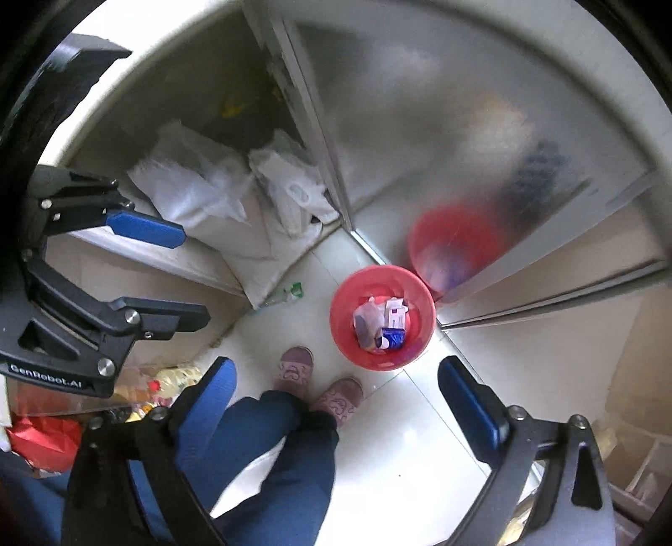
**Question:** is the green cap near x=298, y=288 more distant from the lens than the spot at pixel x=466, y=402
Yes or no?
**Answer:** yes

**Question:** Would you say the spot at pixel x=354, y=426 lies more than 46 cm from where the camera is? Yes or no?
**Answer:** yes

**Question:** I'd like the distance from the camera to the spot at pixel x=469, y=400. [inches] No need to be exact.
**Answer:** ~3 in

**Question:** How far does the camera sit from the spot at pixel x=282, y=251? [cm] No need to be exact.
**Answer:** ~67 cm

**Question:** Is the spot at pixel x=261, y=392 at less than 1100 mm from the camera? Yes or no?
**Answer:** yes

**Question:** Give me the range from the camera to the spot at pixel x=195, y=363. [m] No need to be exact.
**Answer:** ~0.79 m

